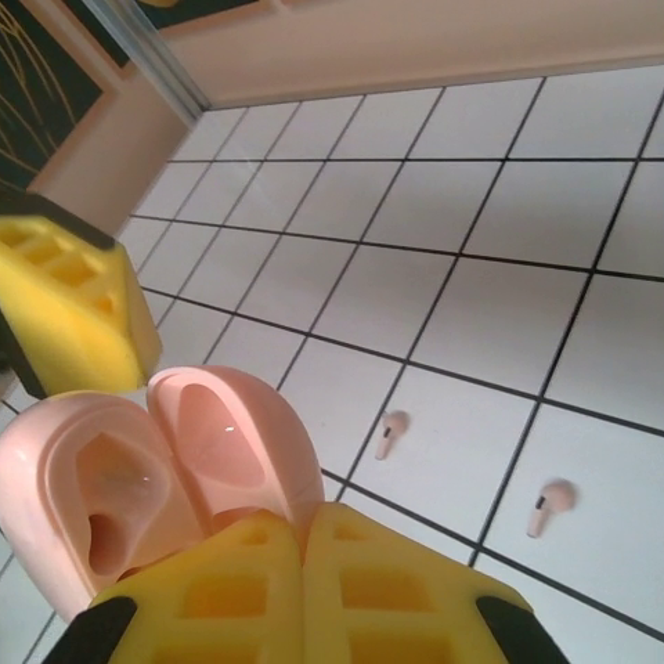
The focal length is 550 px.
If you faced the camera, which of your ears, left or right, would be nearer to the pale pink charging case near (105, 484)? right
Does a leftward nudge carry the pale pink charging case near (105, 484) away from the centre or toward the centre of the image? away from the centre
